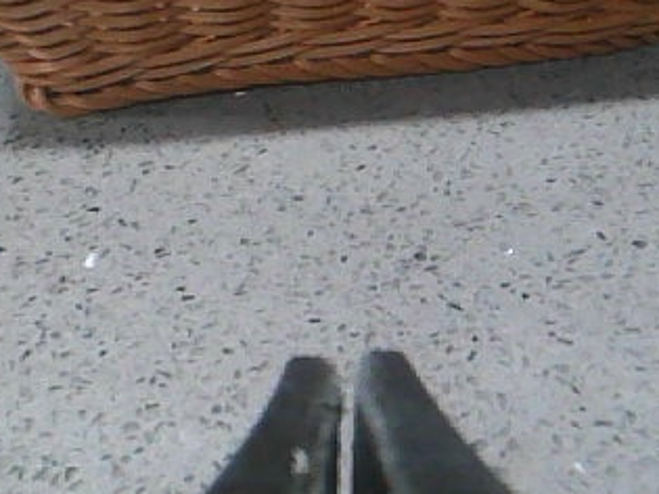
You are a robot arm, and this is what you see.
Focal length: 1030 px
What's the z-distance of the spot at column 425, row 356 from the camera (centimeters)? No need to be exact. 19 centimeters
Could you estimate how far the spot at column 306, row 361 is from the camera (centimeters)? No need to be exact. 11 centimeters
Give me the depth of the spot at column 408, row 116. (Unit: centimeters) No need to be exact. 25 centimeters
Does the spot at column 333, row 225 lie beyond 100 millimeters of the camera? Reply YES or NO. YES
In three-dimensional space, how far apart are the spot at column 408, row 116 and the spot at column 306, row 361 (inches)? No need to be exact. 6 inches
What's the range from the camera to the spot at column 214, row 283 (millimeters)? 209 millimeters
